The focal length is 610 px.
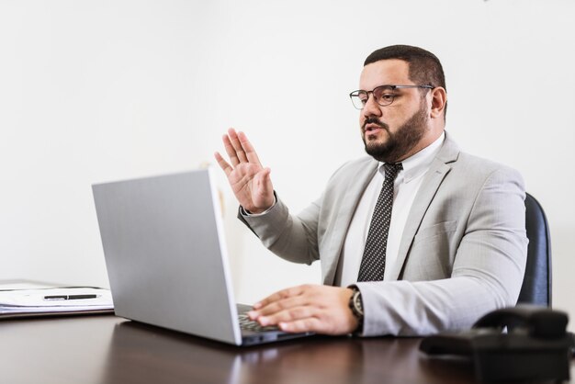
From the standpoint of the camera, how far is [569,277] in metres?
2.11

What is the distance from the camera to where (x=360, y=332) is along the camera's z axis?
3.42 feet

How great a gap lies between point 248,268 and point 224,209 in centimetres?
40

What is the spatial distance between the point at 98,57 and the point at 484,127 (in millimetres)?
2233

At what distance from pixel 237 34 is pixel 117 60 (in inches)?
29.2

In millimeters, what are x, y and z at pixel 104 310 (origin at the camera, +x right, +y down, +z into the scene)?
(-420, 270, 1388)

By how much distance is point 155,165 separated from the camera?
3.77 m

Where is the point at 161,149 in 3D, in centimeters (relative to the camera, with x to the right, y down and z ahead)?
(-79, -27, 380)

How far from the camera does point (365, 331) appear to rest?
1.03 meters

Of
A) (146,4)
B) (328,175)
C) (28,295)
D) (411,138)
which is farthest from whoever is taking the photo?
(146,4)

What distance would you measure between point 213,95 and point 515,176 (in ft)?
8.59

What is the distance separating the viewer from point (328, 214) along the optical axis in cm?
199

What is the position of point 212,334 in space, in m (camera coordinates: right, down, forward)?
(-0.12, 0.23, 0.96)

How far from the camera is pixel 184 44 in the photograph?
3.93m

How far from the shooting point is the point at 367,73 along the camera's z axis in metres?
1.85

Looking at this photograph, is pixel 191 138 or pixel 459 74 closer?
pixel 459 74

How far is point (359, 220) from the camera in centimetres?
187

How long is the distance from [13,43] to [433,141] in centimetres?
235

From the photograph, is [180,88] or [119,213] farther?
[180,88]

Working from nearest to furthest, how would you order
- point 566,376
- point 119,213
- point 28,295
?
point 566,376, point 119,213, point 28,295

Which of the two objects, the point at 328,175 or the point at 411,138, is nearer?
the point at 411,138

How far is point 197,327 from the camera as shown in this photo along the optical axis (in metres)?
0.99

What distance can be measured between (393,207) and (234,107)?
213 cm
